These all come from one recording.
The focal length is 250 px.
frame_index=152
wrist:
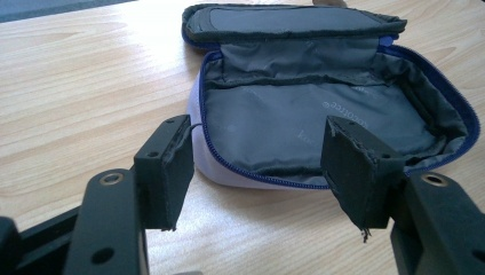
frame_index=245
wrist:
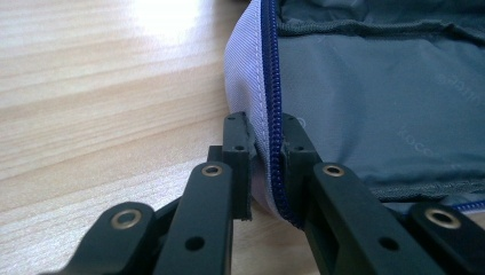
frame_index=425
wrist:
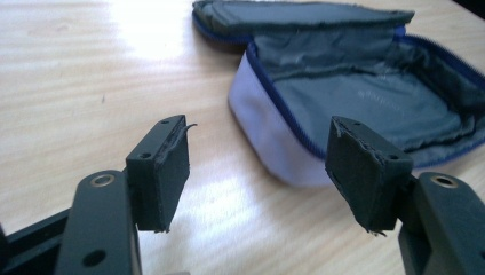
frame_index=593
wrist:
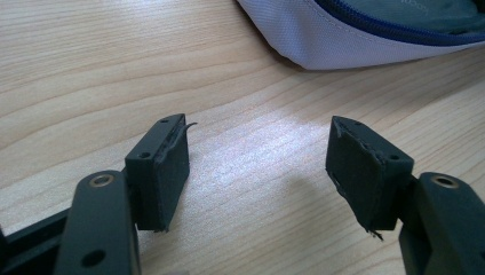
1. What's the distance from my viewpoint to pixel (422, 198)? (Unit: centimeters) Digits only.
6.1
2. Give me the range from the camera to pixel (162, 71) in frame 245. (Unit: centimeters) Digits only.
14.0
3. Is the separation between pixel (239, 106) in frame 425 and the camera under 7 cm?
No
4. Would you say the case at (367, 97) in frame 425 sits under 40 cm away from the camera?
Yes
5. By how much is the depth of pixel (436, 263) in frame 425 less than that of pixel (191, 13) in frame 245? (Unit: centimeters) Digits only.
11.9
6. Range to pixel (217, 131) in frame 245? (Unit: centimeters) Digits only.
12.8
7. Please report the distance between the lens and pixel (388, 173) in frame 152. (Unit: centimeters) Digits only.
7.3
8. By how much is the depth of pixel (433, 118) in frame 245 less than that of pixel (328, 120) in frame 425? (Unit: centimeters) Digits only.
6.3
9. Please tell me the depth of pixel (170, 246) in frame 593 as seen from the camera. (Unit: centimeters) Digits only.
9.1
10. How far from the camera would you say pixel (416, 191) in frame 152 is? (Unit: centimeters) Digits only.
6.6
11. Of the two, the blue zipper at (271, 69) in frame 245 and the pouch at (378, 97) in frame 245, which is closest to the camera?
blue zipper
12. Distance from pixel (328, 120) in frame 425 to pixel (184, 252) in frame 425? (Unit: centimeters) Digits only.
13.8
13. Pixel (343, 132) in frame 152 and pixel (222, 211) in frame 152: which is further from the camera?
pixel (222, 211) in frame 152
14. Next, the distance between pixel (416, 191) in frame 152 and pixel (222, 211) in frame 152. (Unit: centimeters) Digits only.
12.9
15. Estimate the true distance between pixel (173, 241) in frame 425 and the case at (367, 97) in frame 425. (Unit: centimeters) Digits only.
19.8
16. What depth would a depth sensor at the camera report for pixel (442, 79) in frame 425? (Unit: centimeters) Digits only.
24.0
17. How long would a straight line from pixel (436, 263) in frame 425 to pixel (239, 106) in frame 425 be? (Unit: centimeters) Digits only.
14.1
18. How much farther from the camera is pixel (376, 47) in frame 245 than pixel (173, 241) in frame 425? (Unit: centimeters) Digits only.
2.5
